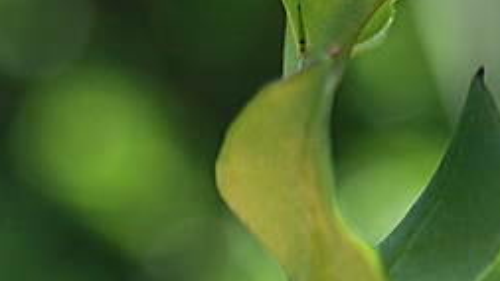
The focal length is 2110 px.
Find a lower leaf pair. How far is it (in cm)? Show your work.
Position in the image: (323, 236)
Edge pixels: (220, 161), (497, 256)
Apparent size = sqrt((497 - 220)^2 + (256 - 161)^2) = 293 px
Real size ≈ 1.4 cm
Distance = focal length * real size / apparent size = 2110 * 1.4 / 293 = 10.1 cm
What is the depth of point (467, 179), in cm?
11.2
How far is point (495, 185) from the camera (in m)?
0.11
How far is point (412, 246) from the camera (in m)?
0.11
